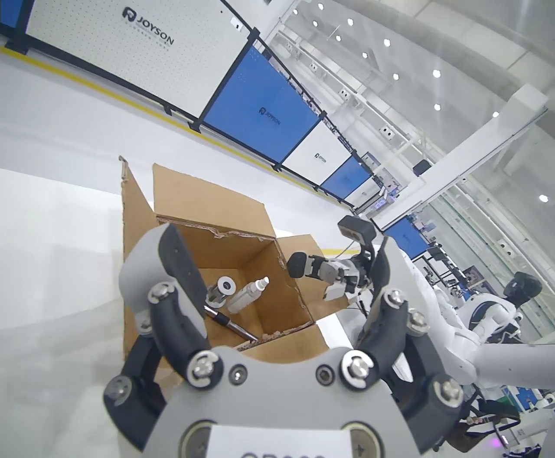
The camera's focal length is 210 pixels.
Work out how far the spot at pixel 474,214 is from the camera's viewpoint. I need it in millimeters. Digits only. 5653
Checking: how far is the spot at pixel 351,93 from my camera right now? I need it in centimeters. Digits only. 593.1
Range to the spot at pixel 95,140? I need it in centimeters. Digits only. 128.1
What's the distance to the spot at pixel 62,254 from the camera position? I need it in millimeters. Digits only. 341
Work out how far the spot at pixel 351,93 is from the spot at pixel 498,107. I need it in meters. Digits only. 3.564
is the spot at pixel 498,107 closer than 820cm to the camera Yep.
